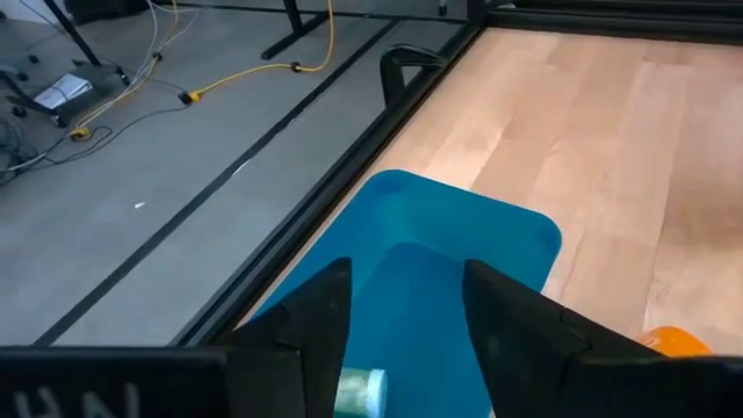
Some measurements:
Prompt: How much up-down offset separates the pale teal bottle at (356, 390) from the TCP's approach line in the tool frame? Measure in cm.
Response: down: 11.0 cm

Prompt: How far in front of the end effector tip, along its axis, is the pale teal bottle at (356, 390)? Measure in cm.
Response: about 6.7 cm

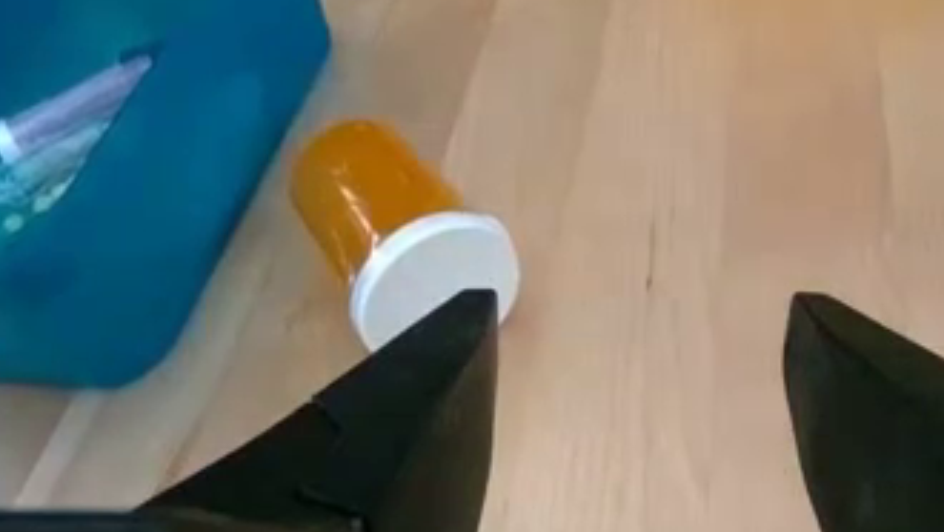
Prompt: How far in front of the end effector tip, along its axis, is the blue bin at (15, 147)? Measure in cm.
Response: about 21.8 cm

